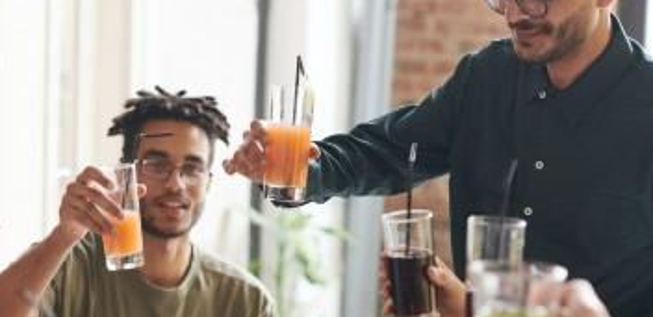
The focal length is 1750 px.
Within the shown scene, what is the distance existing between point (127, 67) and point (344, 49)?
138cm

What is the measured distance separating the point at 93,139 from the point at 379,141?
185 centimetres

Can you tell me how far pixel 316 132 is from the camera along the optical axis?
607cm

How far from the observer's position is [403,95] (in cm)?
659

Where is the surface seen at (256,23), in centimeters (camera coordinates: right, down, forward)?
(-23, -45, 582)

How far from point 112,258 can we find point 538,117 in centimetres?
83

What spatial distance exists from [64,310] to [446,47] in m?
3.53

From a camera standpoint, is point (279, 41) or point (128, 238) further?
point (279, 41)

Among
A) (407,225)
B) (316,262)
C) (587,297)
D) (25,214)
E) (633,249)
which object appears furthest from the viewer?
(316,262)

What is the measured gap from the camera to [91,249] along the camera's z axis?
320 cm

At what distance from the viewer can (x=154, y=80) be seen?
5.21 meters

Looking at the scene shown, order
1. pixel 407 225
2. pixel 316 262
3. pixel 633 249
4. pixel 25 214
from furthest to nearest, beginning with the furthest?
pixel 316 262
pixel 25 214
pixel 633 249
pixel 407 225

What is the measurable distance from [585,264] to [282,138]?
0.59 m

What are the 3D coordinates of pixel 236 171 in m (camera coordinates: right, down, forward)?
(-0.15, 0.02, 2.97)

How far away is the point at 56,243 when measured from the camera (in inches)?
114

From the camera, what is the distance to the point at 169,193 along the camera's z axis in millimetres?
3216

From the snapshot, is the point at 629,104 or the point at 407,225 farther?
the point at 629,104

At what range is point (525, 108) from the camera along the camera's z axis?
3.17m

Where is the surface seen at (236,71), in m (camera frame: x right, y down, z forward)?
(-0.29, -0.28, 5.66)

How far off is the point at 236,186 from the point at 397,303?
10.4 ft

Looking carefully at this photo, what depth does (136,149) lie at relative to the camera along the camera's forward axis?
10.8 ft

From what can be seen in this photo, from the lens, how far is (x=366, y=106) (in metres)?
6.23
